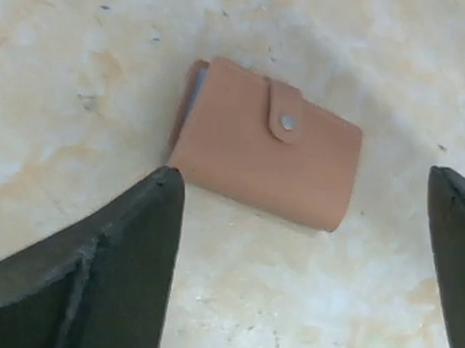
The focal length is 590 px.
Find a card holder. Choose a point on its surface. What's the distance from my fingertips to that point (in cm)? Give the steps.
Where the fingertips would meet: pixel (303, 182), depth ≈ 14.9 cm
Card holder: pixel (263, 147), depth ≈ 32.8 cm
Forward = object depth − fingertip depth = 32.8 − 14.9 = 17.9 cm
Right of the fingertips ≈ -2.2 cm
Down from the fingertips ≈ 0.4 cm
Distance = √(forward² + right² + down²) = √(17.9² + (-2.2)² + 0.4²) = 18.0 cm
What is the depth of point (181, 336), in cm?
29.1
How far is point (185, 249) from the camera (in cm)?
30.9
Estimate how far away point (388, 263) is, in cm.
36.8
